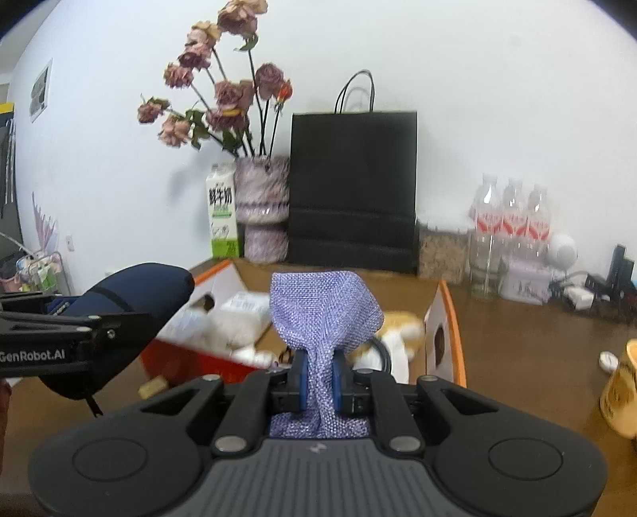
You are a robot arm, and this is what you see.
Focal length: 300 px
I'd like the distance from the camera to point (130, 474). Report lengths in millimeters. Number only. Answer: 39
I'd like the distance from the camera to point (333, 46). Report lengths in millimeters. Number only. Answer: 515
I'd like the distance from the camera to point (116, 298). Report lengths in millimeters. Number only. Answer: 158
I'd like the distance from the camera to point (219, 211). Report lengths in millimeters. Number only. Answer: 666
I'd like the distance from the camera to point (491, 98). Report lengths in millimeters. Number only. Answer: 457
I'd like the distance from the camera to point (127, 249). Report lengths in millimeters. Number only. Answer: 987
